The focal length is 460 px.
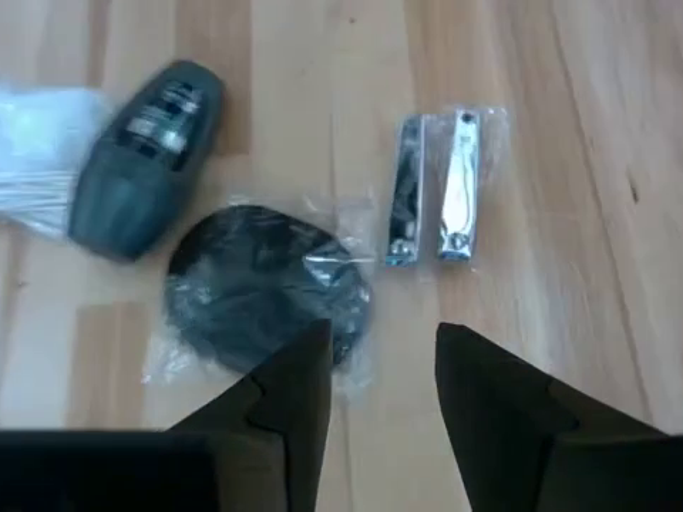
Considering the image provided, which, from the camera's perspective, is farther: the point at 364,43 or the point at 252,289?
the point at 364,43

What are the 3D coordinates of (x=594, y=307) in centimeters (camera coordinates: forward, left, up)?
(19.8, -10.9, -2.2)

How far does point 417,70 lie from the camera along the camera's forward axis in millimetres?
243

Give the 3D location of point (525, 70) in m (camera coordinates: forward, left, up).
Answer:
(0.235, -0.094, 0.095)

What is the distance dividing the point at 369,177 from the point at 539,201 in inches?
3.19

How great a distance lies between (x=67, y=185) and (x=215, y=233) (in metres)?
0.080

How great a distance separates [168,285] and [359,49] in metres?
0.160

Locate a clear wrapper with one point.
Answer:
[262, 290]

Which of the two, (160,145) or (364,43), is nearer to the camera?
(160,145)

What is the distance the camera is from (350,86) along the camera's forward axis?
9.67 inches

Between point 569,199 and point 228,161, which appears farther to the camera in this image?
point 228,161

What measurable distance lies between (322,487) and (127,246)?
0.432 ft

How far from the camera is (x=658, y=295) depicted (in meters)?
0.196

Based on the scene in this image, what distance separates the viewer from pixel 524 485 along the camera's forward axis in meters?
0.065

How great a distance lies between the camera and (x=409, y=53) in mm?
247

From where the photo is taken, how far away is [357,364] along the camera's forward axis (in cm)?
20.3

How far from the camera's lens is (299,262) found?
213mm

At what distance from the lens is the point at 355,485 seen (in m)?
0.189
